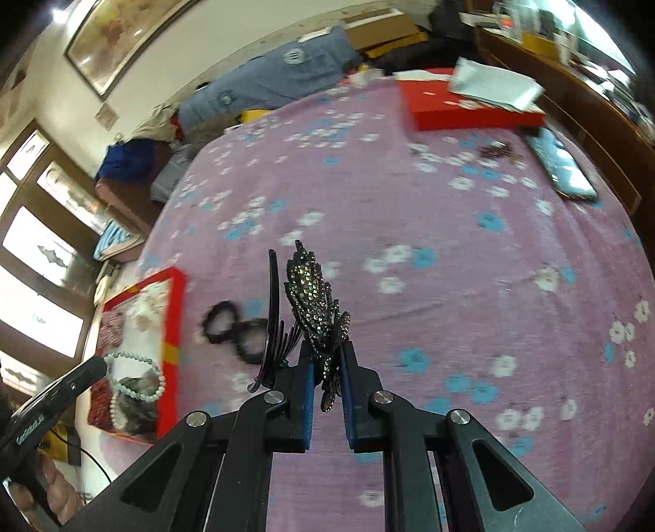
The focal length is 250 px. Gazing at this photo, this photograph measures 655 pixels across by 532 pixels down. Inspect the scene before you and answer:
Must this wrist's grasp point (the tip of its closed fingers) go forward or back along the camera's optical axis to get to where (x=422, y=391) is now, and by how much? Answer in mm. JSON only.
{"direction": "forward", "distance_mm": 49}

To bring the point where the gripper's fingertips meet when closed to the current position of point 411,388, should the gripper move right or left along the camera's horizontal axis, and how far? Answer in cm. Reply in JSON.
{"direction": "right", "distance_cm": 7.0}

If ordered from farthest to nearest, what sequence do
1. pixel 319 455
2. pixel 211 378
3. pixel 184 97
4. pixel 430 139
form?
pixel 184 97 > pixel 430 139 > pixel 211 378 > pixel 319 455

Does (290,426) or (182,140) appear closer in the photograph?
(290,426)

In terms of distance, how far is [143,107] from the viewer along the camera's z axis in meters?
1.499

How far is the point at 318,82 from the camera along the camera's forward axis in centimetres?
114.4

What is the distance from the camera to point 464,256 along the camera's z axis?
0.214 m

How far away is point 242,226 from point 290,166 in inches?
5.21

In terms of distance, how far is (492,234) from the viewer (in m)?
0.211

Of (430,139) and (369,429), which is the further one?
(430,139)

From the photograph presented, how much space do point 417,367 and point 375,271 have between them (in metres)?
0.101

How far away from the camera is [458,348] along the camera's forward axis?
0.598ft

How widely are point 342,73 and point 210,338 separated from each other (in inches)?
59.98

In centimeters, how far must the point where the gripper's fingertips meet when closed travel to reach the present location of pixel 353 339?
9.6

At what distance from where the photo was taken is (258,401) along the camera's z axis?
0.072 metres

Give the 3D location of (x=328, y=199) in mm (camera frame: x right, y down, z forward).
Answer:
(7, -107, 316)

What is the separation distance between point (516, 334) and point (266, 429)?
20.7 cm

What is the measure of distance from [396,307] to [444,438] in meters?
0.168

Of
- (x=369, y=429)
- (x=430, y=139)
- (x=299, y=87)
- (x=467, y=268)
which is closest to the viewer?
(x=369, y=429)

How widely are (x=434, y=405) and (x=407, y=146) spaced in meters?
0.327

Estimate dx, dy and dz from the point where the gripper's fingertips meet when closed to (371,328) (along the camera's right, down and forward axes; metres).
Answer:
(0.042, 0.005, 0.090)

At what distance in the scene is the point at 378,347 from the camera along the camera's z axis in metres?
0.209

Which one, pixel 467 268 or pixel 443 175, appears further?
pixel 443 175

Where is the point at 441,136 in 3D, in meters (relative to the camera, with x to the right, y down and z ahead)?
(0.175, -0.217, 0.299)

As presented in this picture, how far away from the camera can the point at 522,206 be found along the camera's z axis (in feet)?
0.681

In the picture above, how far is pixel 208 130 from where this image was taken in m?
1.423

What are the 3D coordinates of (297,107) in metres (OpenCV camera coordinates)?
(-0.062, -0.422, 0.501)
